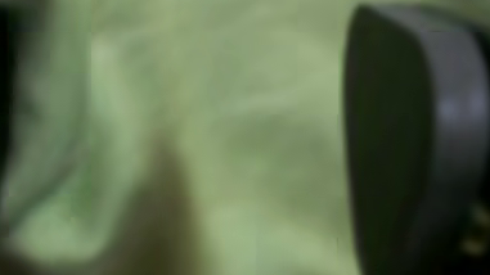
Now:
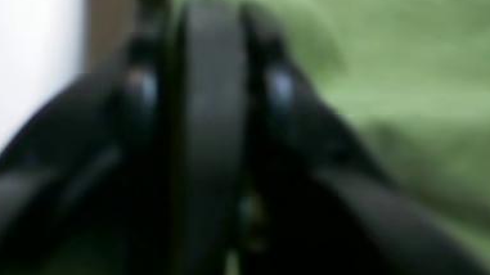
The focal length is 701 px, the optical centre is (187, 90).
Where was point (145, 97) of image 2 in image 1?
on the gripper
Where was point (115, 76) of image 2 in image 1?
on the gripper
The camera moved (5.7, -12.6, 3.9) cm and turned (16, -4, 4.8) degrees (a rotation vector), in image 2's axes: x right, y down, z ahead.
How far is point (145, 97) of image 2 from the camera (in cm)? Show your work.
In image 1: it moves with the camera, so can't triangulate
Depth: about 10.0 cm
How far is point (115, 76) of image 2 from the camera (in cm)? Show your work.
In image 1: it moves with the camera, so can't triangulate
Depth: about 10.2 cm
